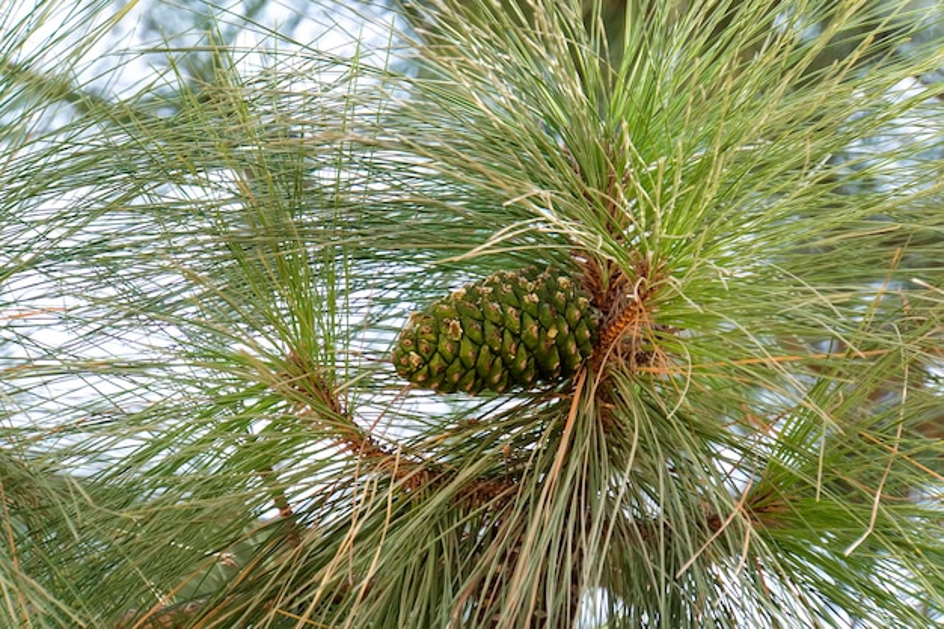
The green pine cone at (499, 334) has a width of 2 in.
The actual length of the green pine cone at (499, 334) is close to 4 in.
